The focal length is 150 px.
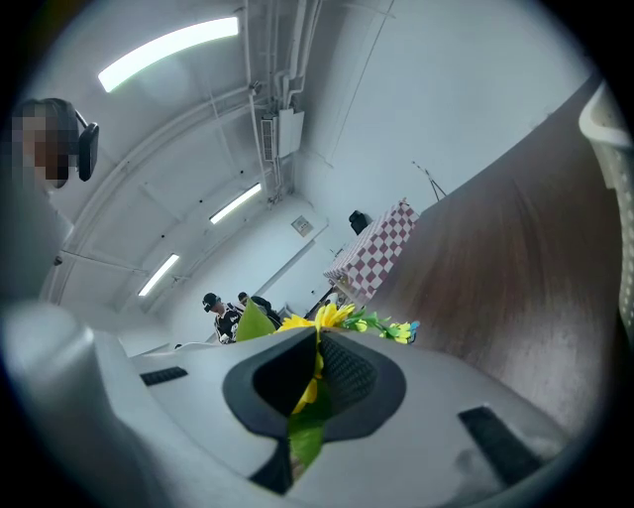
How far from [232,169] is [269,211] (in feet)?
5.334

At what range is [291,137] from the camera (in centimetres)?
216.5

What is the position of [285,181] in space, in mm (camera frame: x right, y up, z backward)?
(-838, 1883, -3665)

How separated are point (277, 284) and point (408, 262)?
3614 mm

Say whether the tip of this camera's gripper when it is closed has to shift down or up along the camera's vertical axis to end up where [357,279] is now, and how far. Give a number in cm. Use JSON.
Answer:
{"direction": "down", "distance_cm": 13.9}

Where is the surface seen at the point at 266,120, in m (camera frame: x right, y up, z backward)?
(-0.711, 1.854, -1.637)

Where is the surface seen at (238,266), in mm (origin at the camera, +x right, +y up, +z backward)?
(-1992, -337, -3493)

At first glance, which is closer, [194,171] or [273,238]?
[194,171]

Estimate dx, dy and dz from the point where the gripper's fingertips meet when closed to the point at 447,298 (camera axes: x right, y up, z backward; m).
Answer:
(0.218, -0.021, -0.087)

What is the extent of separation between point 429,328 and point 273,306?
3809mm

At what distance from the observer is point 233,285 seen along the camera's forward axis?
11.076 ft

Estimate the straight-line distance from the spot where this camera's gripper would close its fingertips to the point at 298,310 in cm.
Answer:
388.8

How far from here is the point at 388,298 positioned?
1.151 ft

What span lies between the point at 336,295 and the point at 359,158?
2.387 m

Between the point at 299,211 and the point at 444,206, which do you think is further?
the point at 299,211

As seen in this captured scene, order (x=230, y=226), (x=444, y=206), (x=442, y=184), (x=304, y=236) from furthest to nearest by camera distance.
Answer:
1. (x=304, y=236)
2. (x=230, y=226)
3. (x=442, y=184)
4. (x=444, y=206)

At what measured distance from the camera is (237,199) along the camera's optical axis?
240.8 cm

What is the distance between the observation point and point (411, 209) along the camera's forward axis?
1266 millimetres

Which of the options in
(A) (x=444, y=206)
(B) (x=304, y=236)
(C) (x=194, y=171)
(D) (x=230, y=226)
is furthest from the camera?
(B) (x=304, y=236)

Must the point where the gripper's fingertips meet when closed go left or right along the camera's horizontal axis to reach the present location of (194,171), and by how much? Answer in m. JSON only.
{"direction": "left", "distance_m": 1.980}

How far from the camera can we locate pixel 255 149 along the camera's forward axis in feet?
8.049

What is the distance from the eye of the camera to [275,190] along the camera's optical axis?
3.642 m

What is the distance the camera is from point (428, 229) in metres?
0.416

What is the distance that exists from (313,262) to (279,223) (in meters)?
1.394

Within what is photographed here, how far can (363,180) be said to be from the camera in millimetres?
2375

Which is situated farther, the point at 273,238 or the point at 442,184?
the point at 273,238

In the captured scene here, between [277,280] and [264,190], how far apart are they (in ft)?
7.215
